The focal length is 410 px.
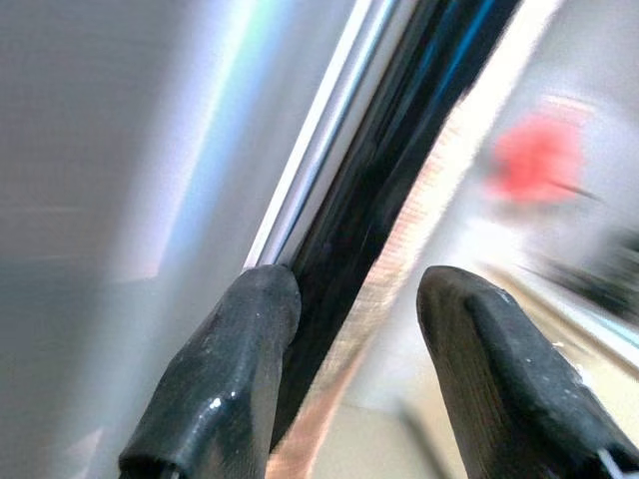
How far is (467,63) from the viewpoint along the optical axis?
0.080 meters

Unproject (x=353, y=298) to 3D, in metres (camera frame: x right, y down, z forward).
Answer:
(0.007, 0.014, 0.093)

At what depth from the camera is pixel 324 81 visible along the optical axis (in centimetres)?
10.2

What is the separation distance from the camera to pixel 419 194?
0.287ft

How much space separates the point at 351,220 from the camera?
0.298 ft

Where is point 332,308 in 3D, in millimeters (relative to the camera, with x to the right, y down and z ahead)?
(2, 16, 95)

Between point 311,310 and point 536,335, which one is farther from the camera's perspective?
point 311,310

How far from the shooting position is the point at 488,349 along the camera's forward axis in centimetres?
6.3

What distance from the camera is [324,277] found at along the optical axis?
0.094m

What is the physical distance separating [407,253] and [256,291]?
37 mm

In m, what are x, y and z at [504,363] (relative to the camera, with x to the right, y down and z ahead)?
(0.027, 0.018, 0.060)

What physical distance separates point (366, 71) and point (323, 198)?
2.9 cm

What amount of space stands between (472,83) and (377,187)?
0.092 ft

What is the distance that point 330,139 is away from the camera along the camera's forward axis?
9.3 cm

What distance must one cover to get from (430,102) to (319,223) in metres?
0.035

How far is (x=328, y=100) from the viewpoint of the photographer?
0.092 metres

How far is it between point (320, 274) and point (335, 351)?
19mm

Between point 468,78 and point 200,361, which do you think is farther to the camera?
point 468,78

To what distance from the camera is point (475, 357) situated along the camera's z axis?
6.6 cm

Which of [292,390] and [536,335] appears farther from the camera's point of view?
[292,390]
